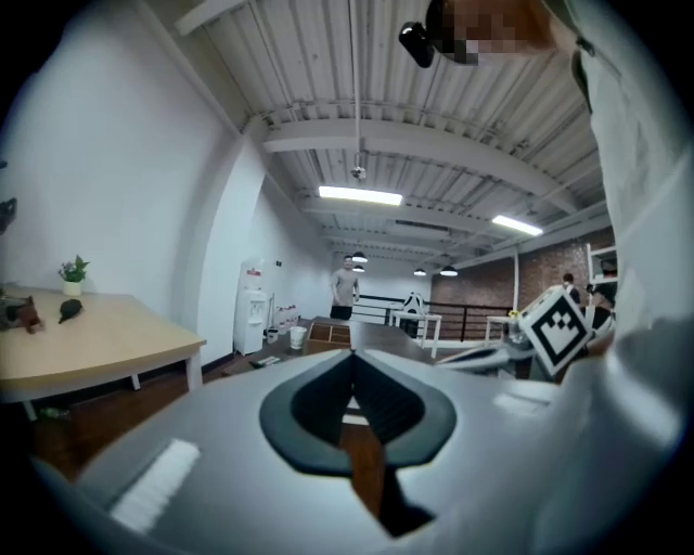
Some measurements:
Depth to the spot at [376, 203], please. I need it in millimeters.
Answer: 3153
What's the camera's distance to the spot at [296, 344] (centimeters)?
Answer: 67.1
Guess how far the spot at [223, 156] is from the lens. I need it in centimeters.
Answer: 123.6
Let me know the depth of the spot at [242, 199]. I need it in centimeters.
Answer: 147.0
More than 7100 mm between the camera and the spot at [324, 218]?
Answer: No.
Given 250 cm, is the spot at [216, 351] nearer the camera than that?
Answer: Yes.
